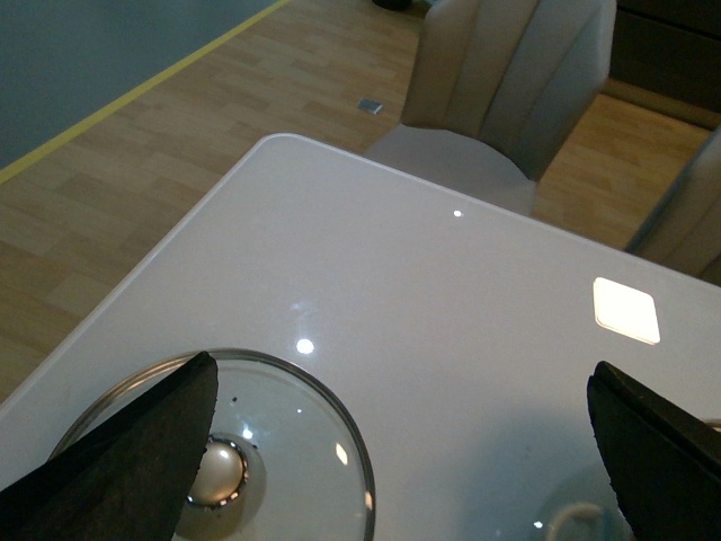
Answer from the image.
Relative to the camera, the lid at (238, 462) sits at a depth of 28.7 cm.
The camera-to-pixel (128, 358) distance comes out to 39.5 cm.
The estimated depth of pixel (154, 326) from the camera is 42.2 cm.
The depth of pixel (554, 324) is 52.7 cm.
